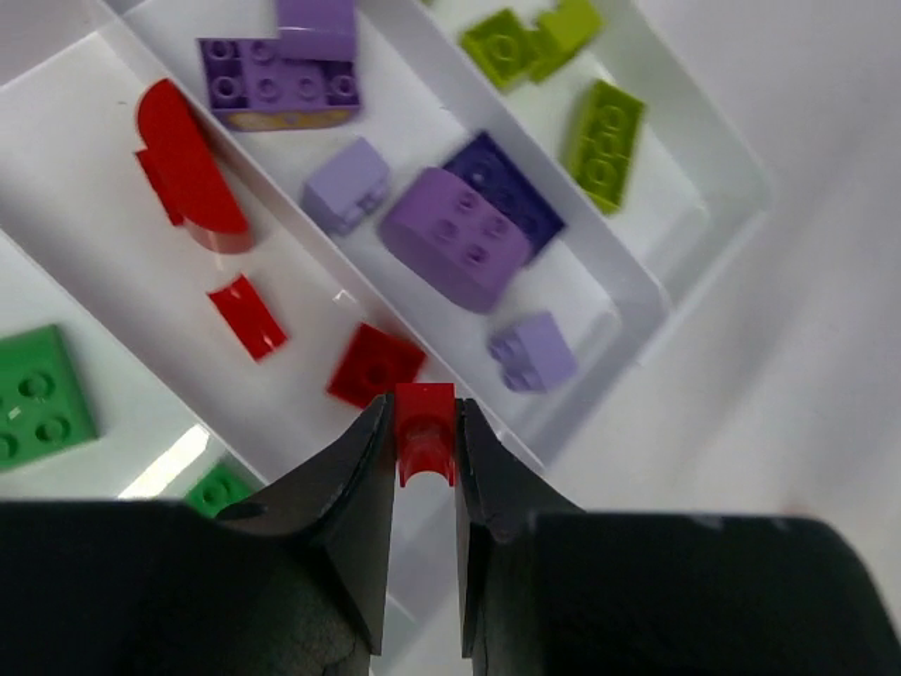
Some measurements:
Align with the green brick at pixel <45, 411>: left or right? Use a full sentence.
For alignment with the green brick at pixel <45, 411>, the direction of travel is left.
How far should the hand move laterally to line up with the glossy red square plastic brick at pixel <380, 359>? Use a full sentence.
The left/right displacement of the glossy red square plastic brick at pixel <380, 359> relative to the tool tip is 0.022 m to the left.
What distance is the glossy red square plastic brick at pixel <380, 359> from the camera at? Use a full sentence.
The glossy red square plastic brick at pixel <380, 359> sits 0.225 m from the camera.
